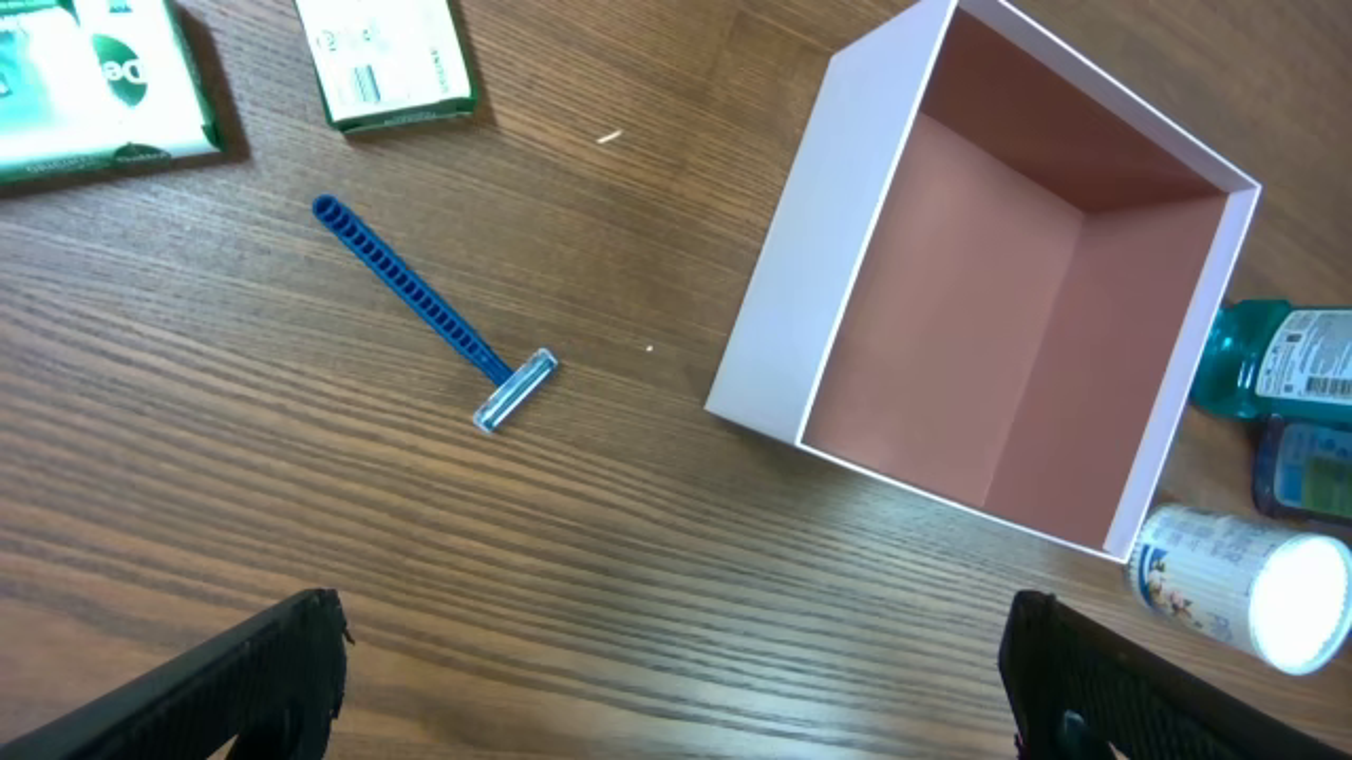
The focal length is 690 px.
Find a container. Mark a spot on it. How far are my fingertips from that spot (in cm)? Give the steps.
Where the fingertips would meet: at (670, 624), depth ~ 9.5 cm
Container: at (1010, 222), depth ~ 38.5 cm
Ahead = object depth - fingertip depth = 38.5 - 9.5 = 29.0 cm
Right of the fingertips ~ 18.9 cm
Down from the fingertips ~ -12.4 cm
Straight-line distance = sqrt(ahead**2 + right**2 + down**2) = sqrt(29.0**2 + 18.9**2 + (-12.4)**2) = 36.8 cm
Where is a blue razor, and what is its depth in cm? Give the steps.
Pixel: (518, 383)
Edges: (320, 196), (523, 399)
Span in pixels = sqrt((523 - 320)**2 + (399 - 196)**2) = 287 px
Physical span ~ 11.5 cm
Depth = focal length * physical span / span in pixels = 690 * 11.5 / 287 = 27.6 cm
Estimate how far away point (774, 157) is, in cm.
33.7
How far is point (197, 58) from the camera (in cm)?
25.8
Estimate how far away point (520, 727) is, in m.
0.324
